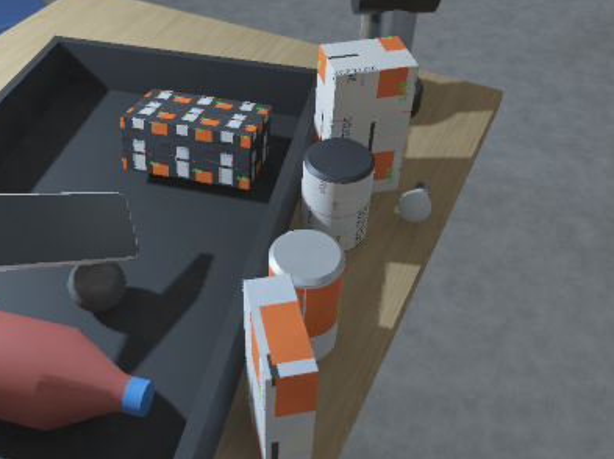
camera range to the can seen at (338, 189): 0.661 m
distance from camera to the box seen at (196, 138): 0.741 m
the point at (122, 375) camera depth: 0.541 m
